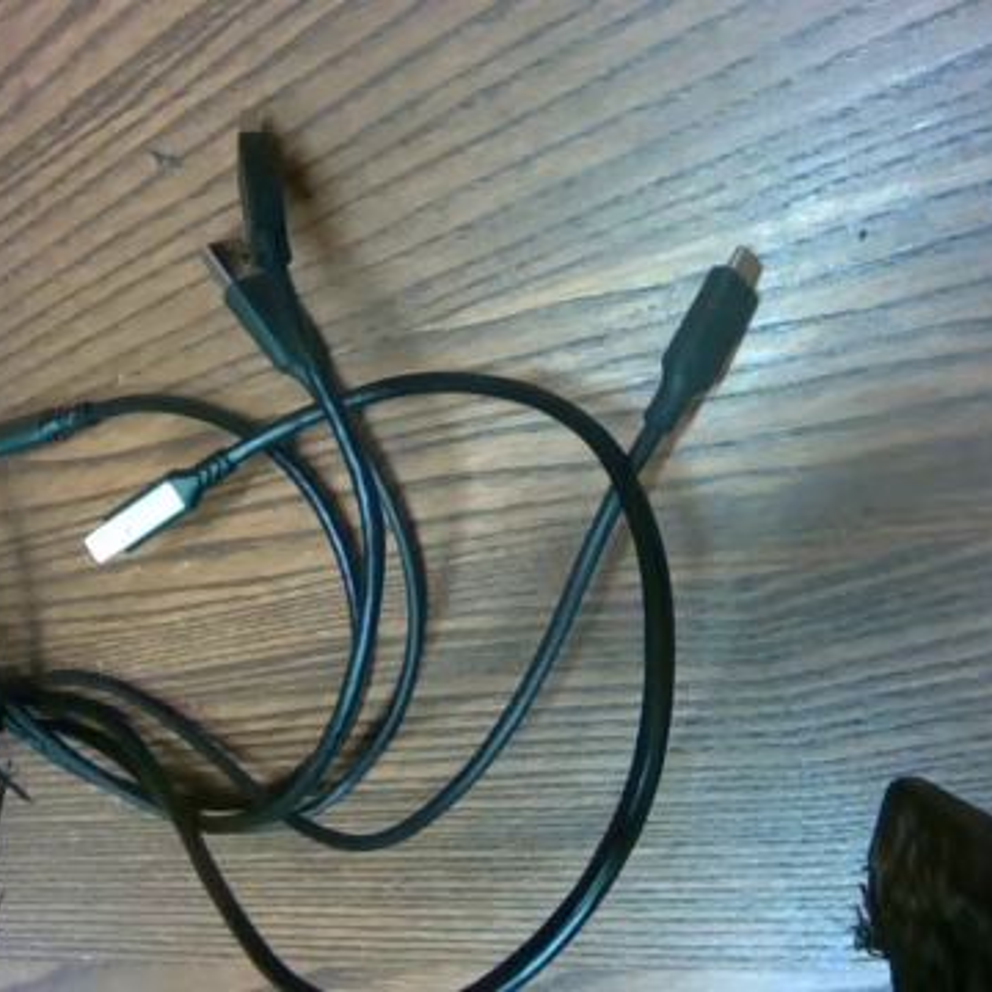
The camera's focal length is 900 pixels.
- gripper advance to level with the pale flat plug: 0.149 m
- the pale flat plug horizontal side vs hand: Left
